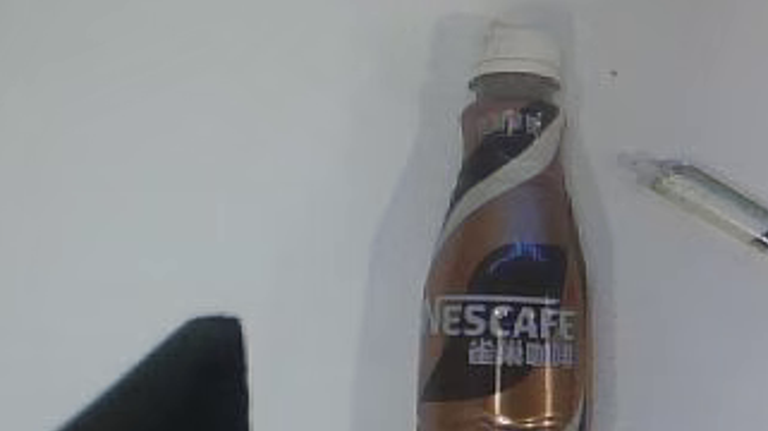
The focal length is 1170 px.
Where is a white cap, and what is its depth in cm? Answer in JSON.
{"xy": [513, 49], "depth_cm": 41.0}
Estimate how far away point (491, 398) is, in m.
0.366
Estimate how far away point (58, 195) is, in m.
0.419
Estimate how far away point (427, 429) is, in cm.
37.6
